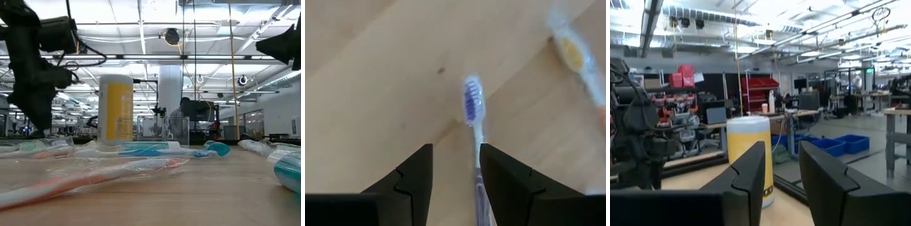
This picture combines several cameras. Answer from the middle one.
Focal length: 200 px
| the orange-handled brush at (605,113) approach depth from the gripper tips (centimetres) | 5 |
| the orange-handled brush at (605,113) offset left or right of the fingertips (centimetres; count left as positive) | -12 |
